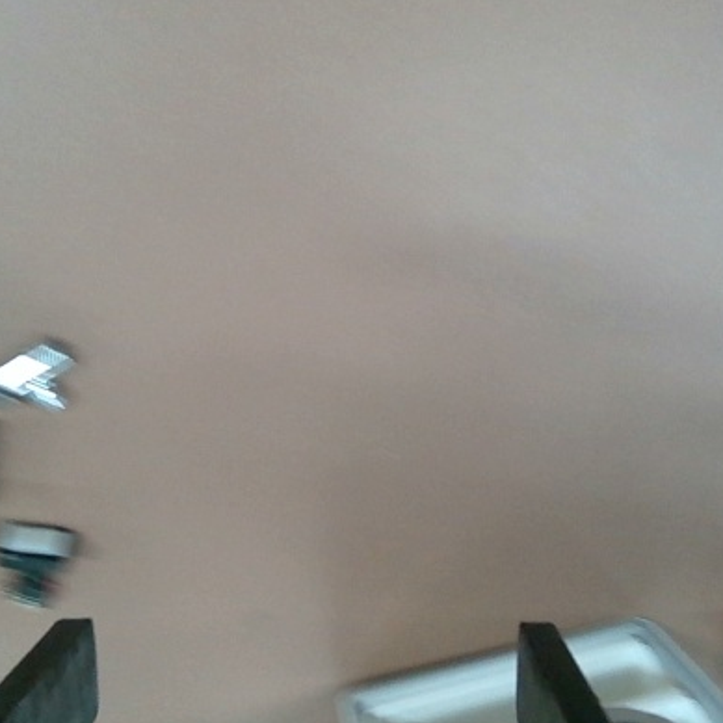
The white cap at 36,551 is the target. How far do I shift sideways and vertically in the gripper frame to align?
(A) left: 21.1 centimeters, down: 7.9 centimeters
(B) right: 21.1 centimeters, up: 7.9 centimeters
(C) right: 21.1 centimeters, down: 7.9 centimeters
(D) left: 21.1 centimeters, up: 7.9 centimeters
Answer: (A) left: 21.1 centimeters, down: 7.9 centimeters
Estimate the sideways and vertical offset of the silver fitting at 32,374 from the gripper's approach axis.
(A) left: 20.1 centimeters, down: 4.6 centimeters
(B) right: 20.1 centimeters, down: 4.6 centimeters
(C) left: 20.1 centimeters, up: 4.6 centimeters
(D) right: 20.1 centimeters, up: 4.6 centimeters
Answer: (C) left: 20.1 centimeters, up: 4.6 centimeters
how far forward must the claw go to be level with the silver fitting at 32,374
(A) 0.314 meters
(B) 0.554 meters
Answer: (A) 0.314 meters
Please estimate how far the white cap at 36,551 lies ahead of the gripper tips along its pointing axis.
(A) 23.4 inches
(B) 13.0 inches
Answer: (B) 13.0 inches
